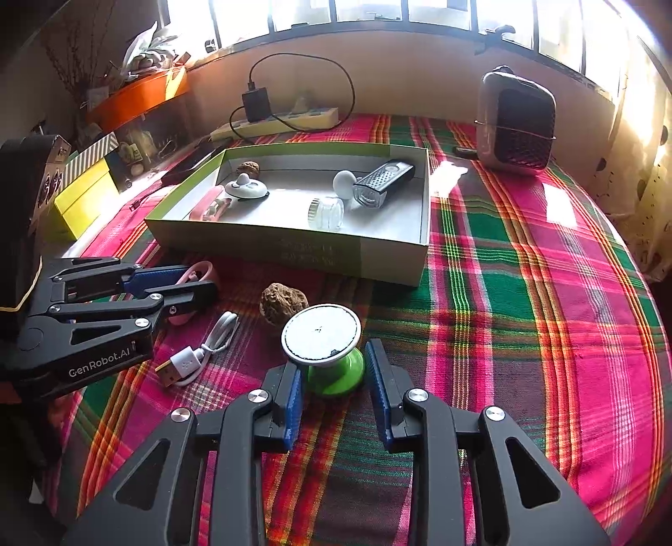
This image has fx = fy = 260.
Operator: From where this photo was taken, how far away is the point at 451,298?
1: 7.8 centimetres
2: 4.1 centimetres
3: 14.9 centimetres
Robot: 3: 14.9 centimetres
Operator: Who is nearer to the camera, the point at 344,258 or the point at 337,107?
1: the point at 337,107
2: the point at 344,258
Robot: 2: the point at 344,258
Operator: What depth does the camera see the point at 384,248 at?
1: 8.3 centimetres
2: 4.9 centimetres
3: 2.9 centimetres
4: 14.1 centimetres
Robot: 4: 14.1 centimetres
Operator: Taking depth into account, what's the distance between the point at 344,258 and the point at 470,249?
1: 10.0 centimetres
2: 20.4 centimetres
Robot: 1: 10.0 centimetres
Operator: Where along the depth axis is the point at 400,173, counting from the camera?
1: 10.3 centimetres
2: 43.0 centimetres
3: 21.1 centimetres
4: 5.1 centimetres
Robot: 3: 21.1 centimetres
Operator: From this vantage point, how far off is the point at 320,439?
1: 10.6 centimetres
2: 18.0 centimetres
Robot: 1: 10.6 centimetres
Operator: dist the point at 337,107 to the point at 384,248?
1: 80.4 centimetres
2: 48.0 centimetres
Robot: 2: 48.0 centimetres
